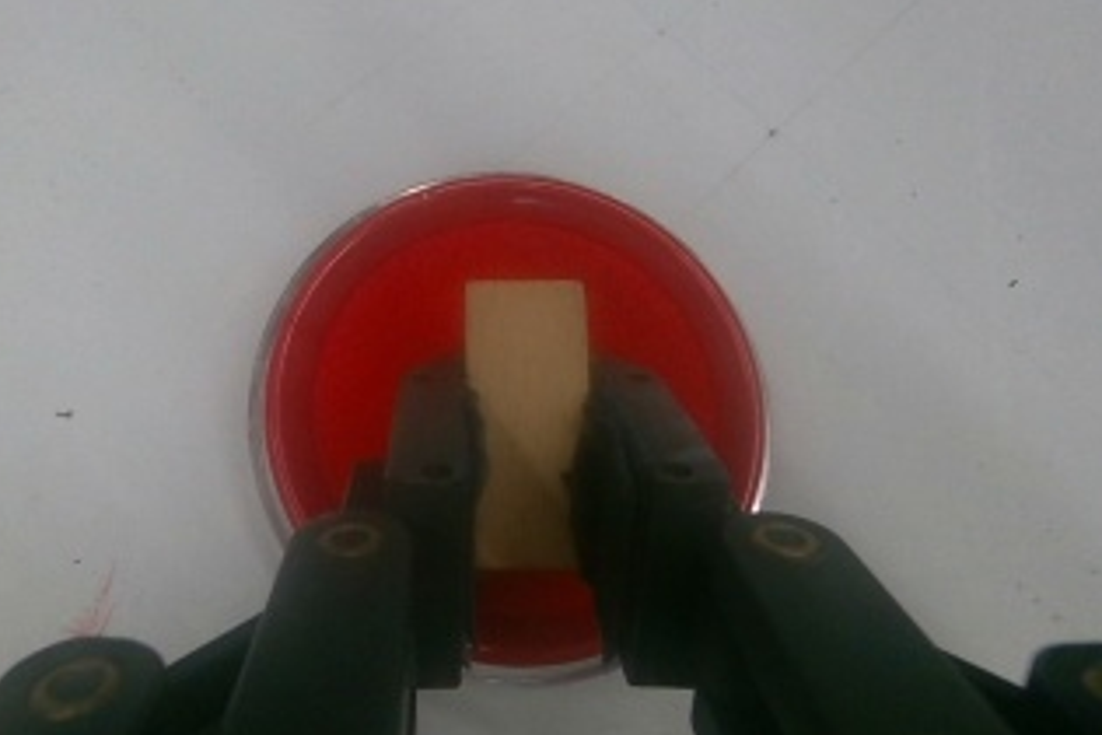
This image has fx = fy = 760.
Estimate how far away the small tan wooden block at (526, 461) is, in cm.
9.5
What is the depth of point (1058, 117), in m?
0.153
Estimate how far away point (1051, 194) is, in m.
0.148
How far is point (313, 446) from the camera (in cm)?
11.3
